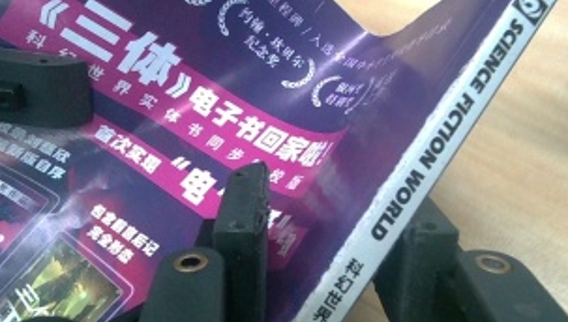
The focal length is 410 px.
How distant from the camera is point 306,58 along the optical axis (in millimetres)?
153

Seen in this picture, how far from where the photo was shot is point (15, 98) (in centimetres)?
12.4

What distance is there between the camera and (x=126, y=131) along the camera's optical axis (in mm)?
146

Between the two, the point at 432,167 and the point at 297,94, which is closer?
the point at 432,167

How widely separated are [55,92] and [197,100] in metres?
0.046

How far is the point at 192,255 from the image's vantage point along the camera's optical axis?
0.067 meters

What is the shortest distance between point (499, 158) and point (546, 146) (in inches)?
0.64

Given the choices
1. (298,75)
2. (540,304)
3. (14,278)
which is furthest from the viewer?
(298,75)

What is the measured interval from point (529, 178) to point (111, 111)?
14.7cm

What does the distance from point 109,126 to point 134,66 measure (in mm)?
23

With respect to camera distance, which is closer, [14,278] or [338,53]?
[14,278]

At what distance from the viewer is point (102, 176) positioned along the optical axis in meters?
0.139

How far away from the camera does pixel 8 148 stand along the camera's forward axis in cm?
13.9

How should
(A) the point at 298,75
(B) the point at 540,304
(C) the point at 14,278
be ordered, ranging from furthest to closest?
(A) the point at 298,75 → (C) the point at 14,278 → (B) the point at 540,304

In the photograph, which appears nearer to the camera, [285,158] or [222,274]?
[222,274]

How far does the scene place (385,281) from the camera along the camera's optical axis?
0.267 ft

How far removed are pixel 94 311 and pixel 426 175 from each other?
9.0 cm

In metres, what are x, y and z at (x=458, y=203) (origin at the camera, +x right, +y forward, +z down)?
(0.060, 0.140, 0.015)

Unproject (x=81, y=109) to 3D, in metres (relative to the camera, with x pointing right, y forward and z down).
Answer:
(-0.068, 0.136, -0.017)

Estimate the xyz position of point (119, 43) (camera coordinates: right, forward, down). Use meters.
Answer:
(-0.057, 0.141, -0.040)

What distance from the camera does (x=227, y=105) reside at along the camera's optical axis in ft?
0.489

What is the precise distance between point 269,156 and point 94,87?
2.57 inches

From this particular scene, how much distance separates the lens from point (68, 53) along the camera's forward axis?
13.8 cm
